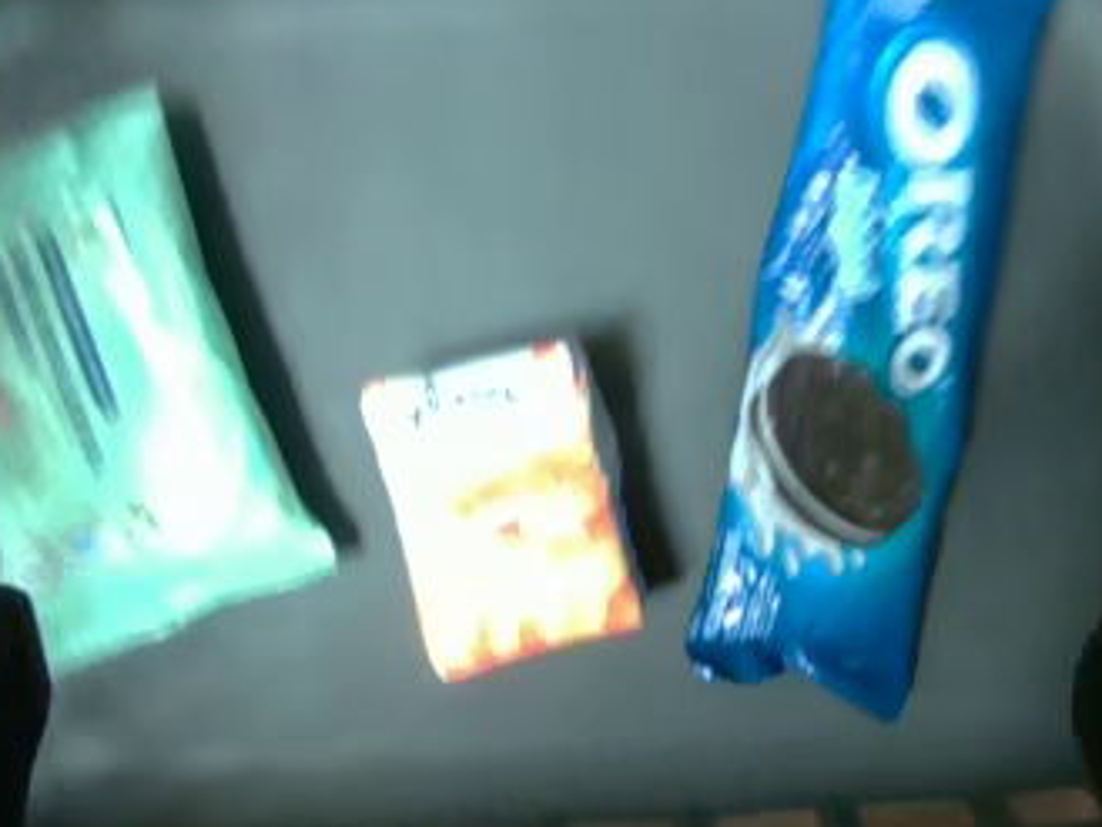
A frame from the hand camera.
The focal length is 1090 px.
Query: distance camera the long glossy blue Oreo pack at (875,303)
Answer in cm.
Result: About 27.5cm.
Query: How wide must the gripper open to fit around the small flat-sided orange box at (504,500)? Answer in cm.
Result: Close to 5.2cm.
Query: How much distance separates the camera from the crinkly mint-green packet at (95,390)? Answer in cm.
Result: The depth is 26.9cm.
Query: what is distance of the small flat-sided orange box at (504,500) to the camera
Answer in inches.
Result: About 10.3in from the camera.
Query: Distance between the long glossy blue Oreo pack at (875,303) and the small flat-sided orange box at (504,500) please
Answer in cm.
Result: Straight line: 10.5cm.
